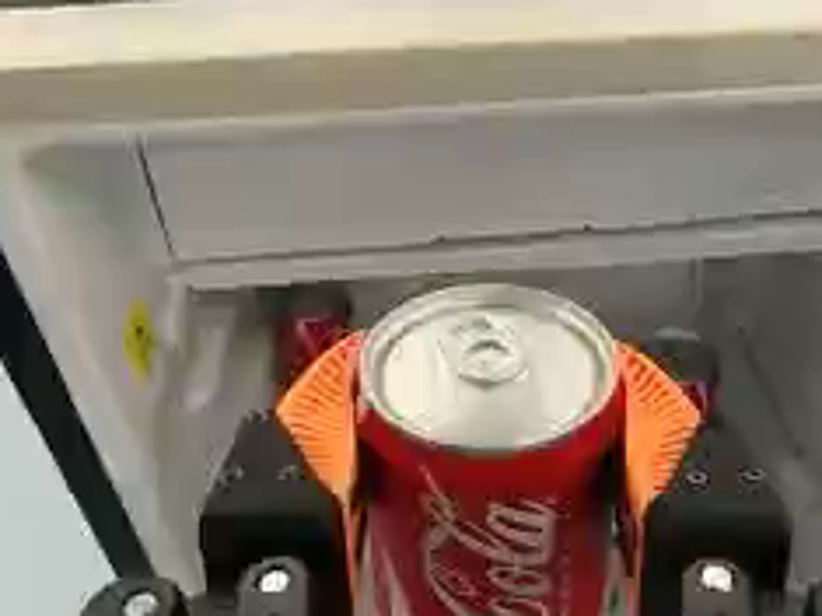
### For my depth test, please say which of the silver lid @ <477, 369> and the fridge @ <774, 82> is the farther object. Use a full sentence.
In this photo, of the silver lid @ <477, 369> and the fridge @ <774, 82>, the more distant one is the fridge.

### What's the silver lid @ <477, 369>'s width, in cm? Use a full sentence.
In reality, the silver lid @ <477, 369> is 5.3 cm wide.

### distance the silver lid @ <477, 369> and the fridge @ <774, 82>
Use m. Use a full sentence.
The estimated distance from the fridge @ <774, 82> to the silver lid @ <477, 369> is 0.163 m.

